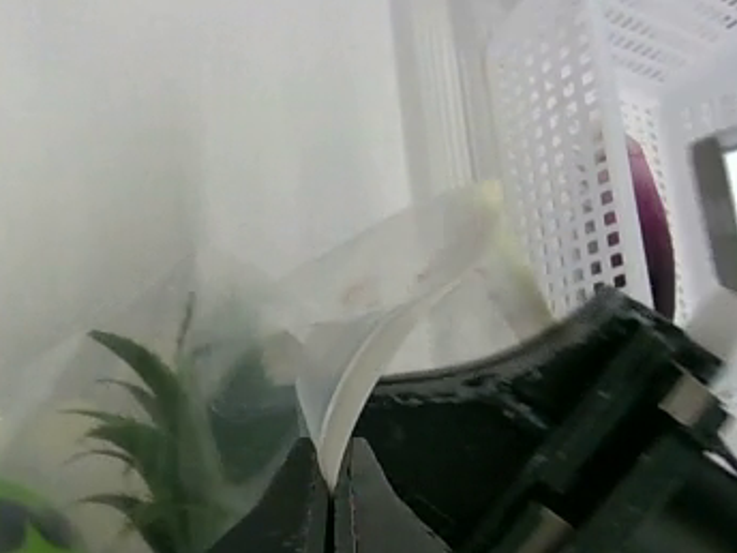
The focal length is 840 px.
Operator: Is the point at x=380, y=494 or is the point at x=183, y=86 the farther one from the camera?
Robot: The point at x=183, y=86
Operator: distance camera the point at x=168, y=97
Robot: Roughly 0.375 m
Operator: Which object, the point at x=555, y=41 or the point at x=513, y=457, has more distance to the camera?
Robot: The point at x=555, y=41
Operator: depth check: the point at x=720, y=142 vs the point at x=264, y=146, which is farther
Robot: The point at x=264, y=146
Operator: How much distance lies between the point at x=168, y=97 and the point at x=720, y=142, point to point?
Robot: Roughly 0.245 m
